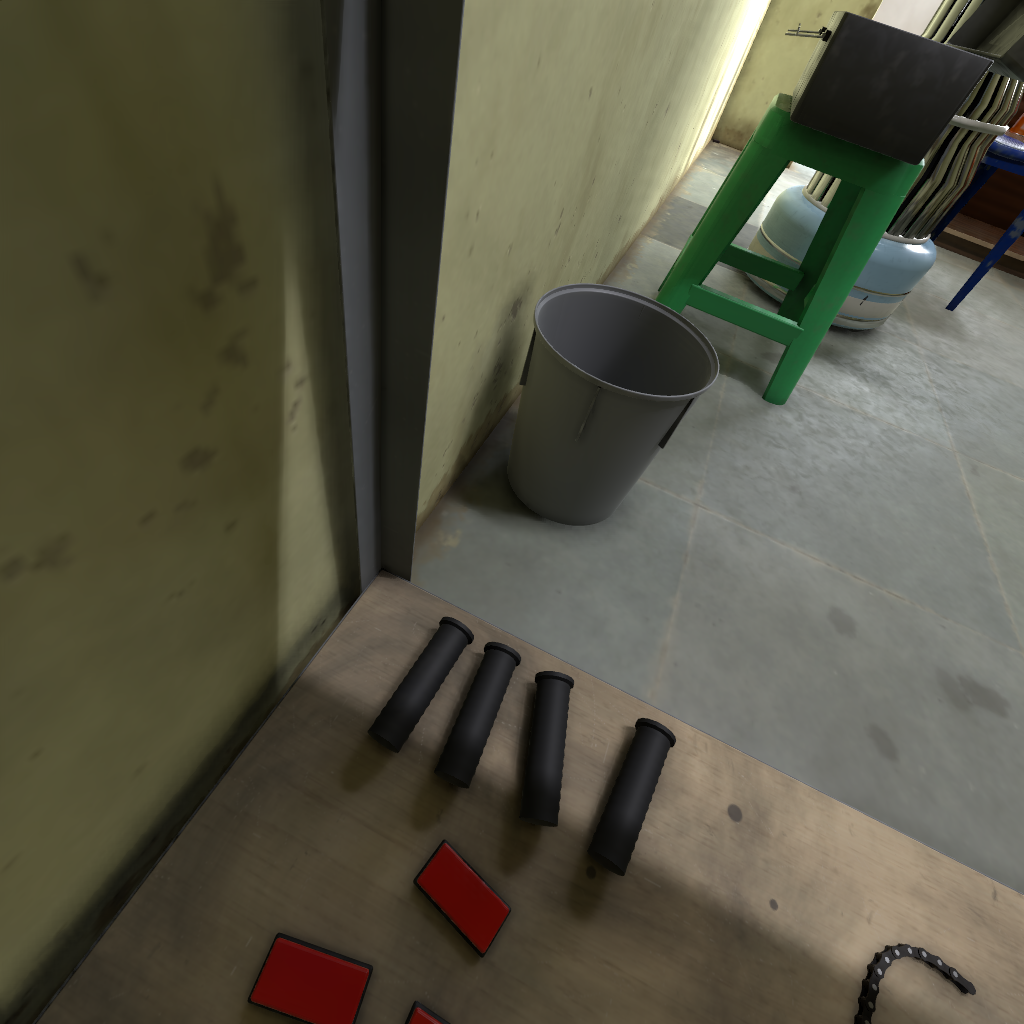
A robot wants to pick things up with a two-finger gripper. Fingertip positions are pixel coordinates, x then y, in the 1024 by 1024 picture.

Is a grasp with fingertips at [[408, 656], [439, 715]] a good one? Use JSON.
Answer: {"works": true}

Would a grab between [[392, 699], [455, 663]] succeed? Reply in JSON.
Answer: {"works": false, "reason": "too_narrow"}

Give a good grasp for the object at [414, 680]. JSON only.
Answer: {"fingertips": [[398, 671], [446, 700]]}

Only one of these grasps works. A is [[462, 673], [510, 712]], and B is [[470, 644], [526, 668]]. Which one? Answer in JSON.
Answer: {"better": "A", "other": "off_balance"}

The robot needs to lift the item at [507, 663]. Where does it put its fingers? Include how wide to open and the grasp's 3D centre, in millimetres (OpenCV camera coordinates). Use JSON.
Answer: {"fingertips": [[450, 702], [503, 726]], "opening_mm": 53, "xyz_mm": [-32, 184, 437]}

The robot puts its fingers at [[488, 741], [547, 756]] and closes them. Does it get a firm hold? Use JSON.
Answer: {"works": false, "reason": "finger_hits_object"}

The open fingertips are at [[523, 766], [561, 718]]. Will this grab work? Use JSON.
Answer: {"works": false, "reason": "too_narrow"}

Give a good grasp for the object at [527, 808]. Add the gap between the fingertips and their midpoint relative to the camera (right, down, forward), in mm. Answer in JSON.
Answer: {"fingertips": [[514, 742], [569, 753]], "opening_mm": 51, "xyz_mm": [27, 211, 431]}

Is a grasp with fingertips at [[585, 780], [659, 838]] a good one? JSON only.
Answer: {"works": true}

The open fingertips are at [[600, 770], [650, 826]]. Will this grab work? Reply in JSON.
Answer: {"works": true}

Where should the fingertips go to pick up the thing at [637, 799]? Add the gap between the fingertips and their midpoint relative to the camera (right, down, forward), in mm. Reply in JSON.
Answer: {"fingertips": [[601, 775], [654, 811]], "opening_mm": 53, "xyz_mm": [101, 247, 422]}

